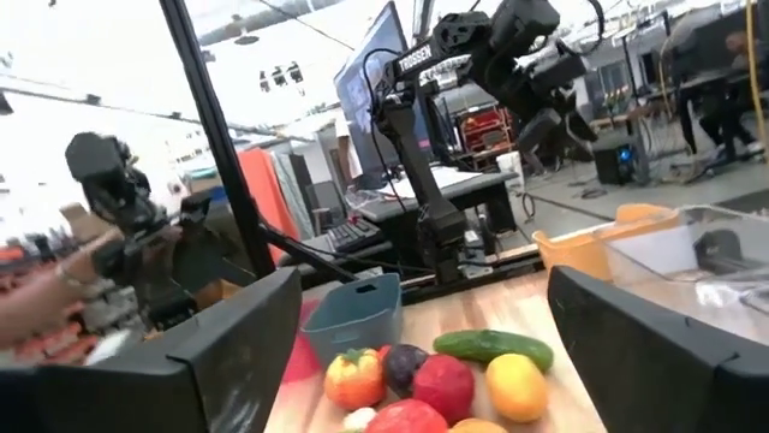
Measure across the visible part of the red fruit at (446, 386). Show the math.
Physical size ~ 6.3 cm
Opposite edges: (420, 367), (471, 404)
Apparent size = sqrt((471 - 420)**2 + (404 - 367)**2) = 63 px
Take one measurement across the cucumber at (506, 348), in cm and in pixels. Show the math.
Physical size ~ 15.6 cm
Opposite edges: (436, 338), (552, 356)
Apparent size = sqrt((552 - 436)**2 + (356 - 338)**2) = 117 px
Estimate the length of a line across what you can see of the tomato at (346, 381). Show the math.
Physical size ~ 7.3 cm
Opposite edges: (324, 385), (383, 375)
Apparent size = sqrt((383 - 324)**2 + (385 - 375)**2) = 60 px
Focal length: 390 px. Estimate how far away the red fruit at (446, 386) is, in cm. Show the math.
Distance from the camera = focal length * physical size / apparent size = 390 * 6.3 / 63 = 39.0 cm
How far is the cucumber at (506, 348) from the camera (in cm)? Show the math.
Distance from the camera = focal length * physical size / apparent size = 390 * 15.6 / 117 = 52.0 cm
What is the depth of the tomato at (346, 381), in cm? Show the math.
Distance from the camera = focal length * physical size / apparent size = 390 * 7.3 / 60 = 47.5 cm
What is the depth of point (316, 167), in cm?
511.8
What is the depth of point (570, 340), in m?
0.096
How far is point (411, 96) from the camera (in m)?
0.765
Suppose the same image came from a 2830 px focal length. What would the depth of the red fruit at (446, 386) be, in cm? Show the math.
Distance from the camera = focal length * physical size / apparent size = 2830 * 6.3 / 63 = 283.0 cm
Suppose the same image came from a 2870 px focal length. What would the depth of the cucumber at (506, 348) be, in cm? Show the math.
Distance from the camera = focal length * physical size / apparent size = 2870 * 15.6 / 117 = 382.7 cm
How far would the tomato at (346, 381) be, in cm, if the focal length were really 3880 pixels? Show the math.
Distance from the camera = focal length * physical size / apparent size = 3880 * 7.3 / 60 = 472.1 cm
